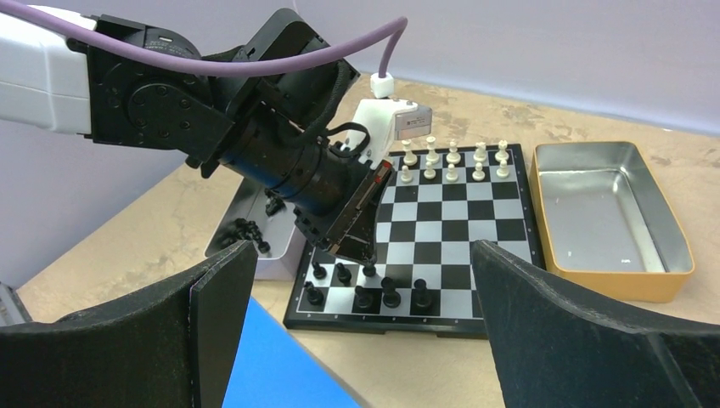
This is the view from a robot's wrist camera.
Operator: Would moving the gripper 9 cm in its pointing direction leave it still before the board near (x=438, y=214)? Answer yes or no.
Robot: yes
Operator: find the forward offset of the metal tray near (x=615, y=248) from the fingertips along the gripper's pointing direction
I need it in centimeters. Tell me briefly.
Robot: Looks like 13.4 cm.
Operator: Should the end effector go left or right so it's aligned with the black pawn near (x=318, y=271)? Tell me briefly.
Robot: I'd say left.
